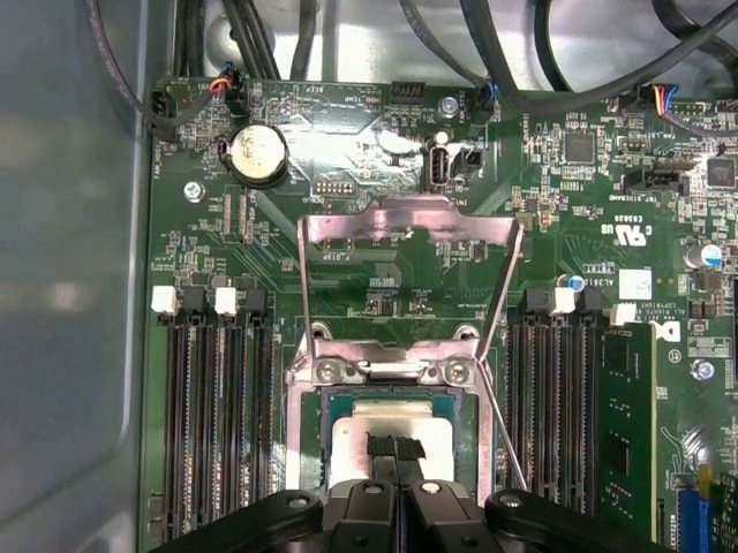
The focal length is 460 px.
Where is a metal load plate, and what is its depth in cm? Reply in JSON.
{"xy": [409, 222], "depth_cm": 12.0}
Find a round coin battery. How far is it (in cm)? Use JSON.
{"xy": [260, 153], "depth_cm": 16.7}
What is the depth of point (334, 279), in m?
0.172
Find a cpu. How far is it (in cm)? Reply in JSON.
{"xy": [352, 451], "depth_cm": 16.1}
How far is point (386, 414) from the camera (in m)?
0.164
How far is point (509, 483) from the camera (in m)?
0.171
